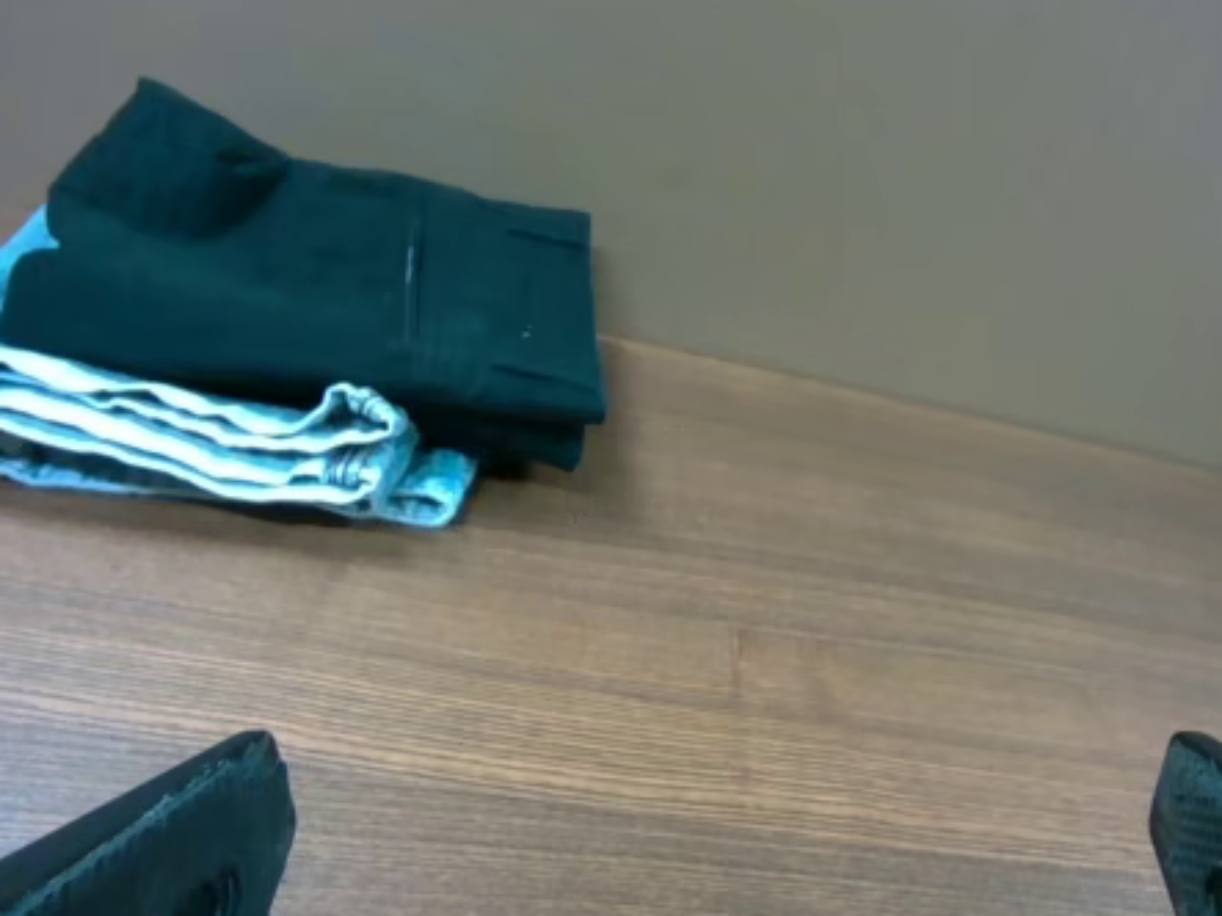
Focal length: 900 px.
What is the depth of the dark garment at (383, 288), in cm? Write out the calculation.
Physical size: about 25.3 cm
Opposite edges: (47, 204), (595, 341)
Apparent size = sqrt((595 - 47)^2 + (341 - 204)^2) = 565 px
Distance = focal length * physical size / apparent size = 900 * 25.3 / 565 = 40.3 cm
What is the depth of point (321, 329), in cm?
37.6
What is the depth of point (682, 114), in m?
0.540
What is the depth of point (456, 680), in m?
0.325
